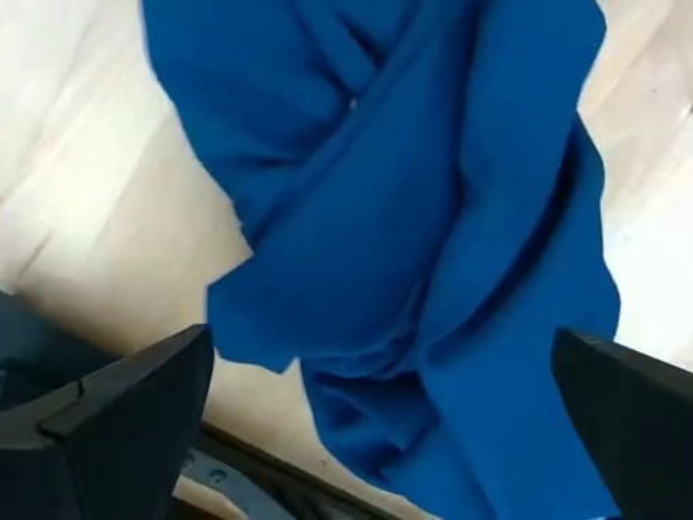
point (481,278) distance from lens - 0.153 meters
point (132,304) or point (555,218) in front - Point (555,218)
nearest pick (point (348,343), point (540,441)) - Point (348,343)
